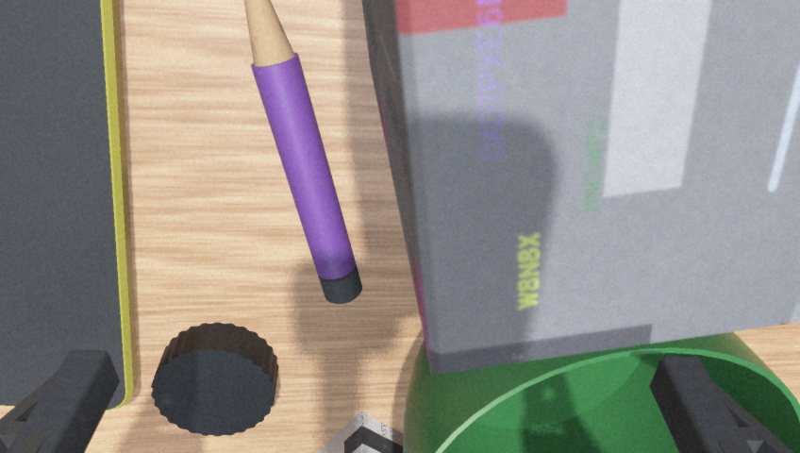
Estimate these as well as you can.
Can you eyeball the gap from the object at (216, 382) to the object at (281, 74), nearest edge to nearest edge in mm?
30mm.
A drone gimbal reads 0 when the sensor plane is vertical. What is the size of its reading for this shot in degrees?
60 degrees.
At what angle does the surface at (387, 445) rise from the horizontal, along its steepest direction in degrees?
90 degrees.
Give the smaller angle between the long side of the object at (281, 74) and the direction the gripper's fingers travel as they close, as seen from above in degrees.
78 degrees.
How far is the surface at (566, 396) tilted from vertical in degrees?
90 degrees.
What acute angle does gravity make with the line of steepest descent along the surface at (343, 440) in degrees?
0 degrees.
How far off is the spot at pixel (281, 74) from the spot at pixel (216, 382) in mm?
101mm.
